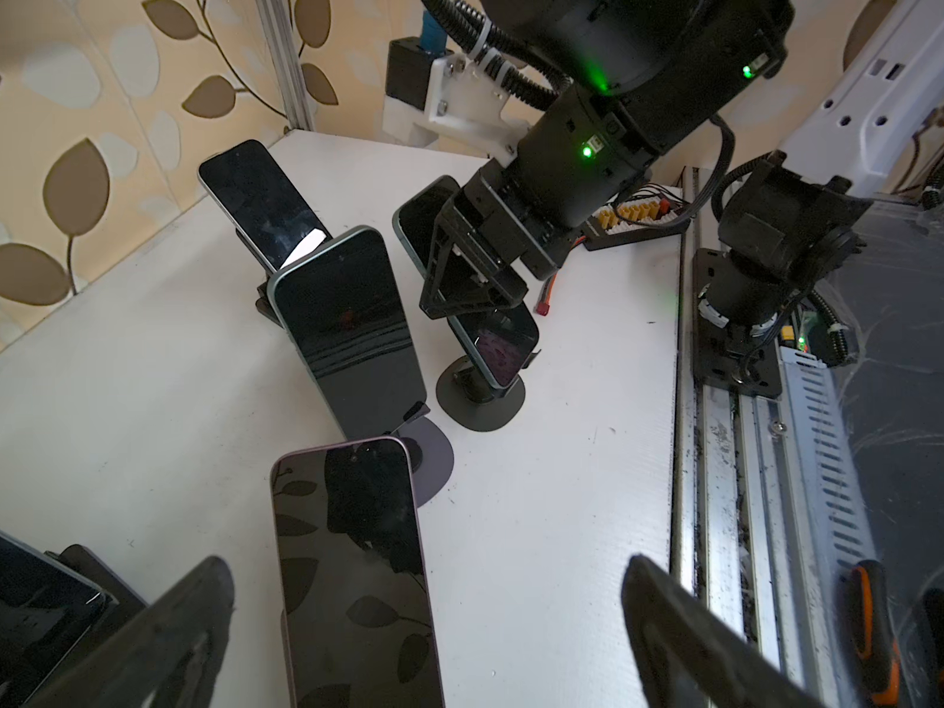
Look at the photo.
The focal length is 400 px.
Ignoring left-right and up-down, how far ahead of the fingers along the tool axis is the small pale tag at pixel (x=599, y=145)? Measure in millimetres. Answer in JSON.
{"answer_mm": 154}
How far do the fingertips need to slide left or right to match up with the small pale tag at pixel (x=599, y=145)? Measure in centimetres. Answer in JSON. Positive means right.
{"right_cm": 8.4}
